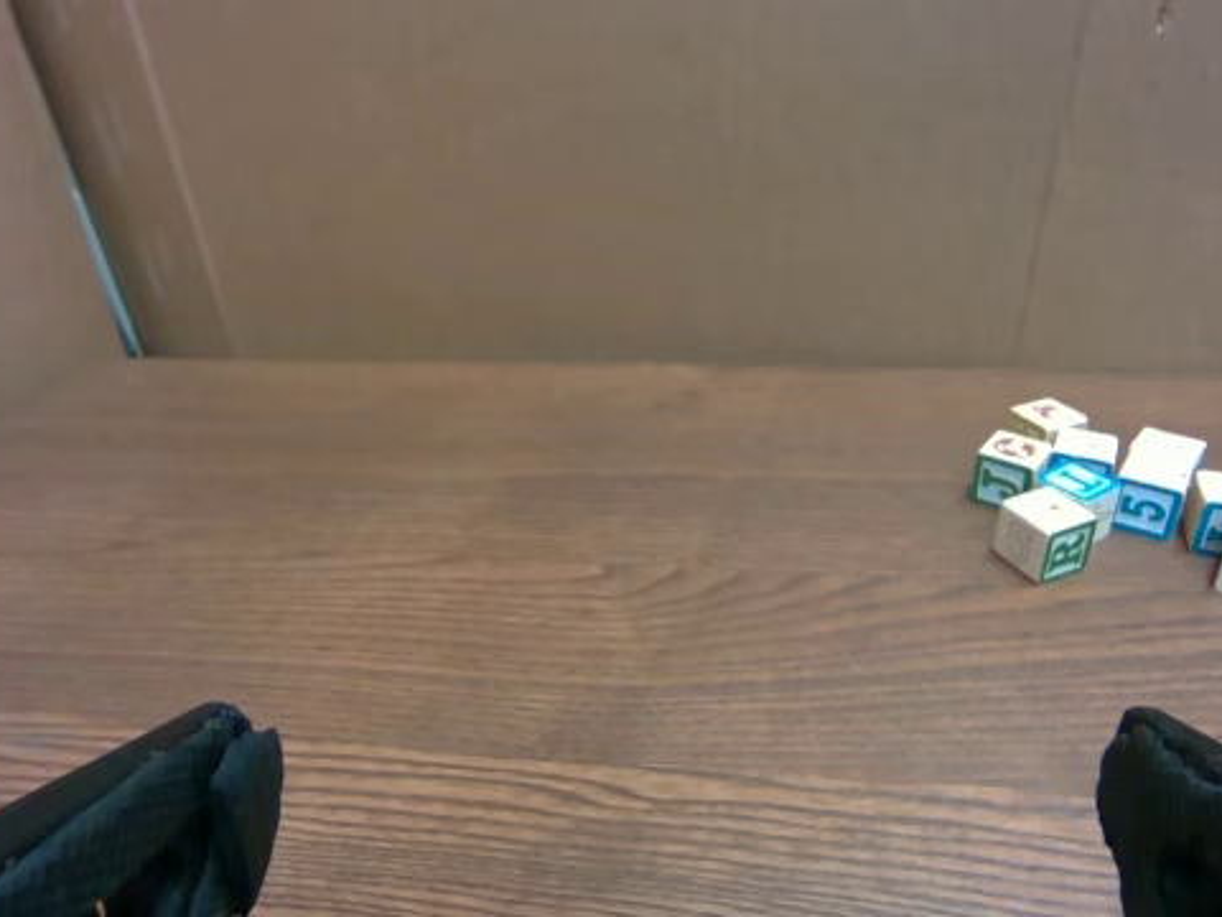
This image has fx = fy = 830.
Could a parallel gripper set to 0.02 meters close around the green-edged cube seen at x=1047, y=533?
Answer:
No.
The blue-edged cube seen at x=1149, y=505 is how far from the camera? Measure in metres.
Answer:
0.405 meters.
Compute the depth of the green-edged cube seen at x=1047, y=533 in camera coordinates. Measure in metres.
Answer:
0.371 meters.
